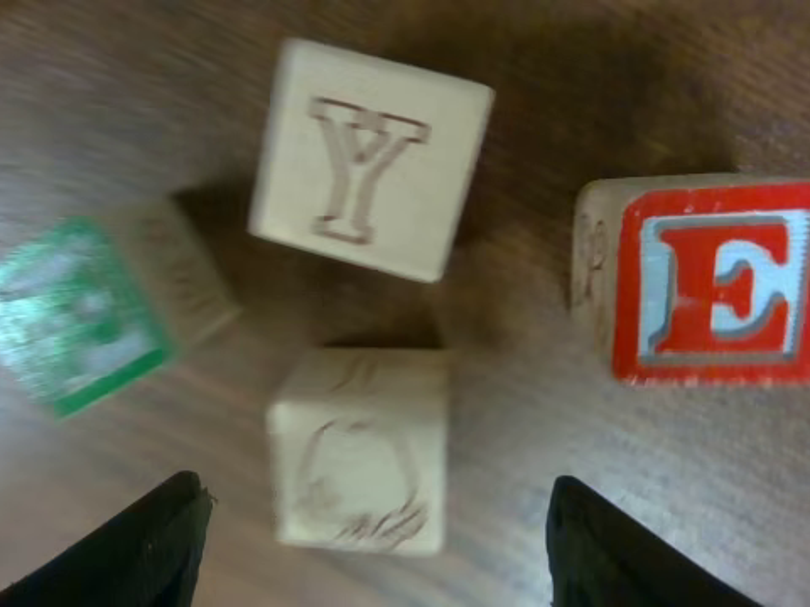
1. Packing a shelf left to right in the order shown in the photo, does the red-marked block at pixel (709,250) go in before or after the tan block at pixel (361,407)?
After
2. A speaker who always confuses left and right asks for 'the right one' of the tan block at pixel (361,407) and the red-marked block at pixel (709,250) in this picture. Which do they actually want, the tan block at pixel (361,407) or the red-marked block at pixel (709,250)?
The tan block
3. Trimming the image upward from its lower edge, which of the red-marked block at pixel (709,250) or the tan block at pixel (361,407) is the first to be trimmed off?
The tan block
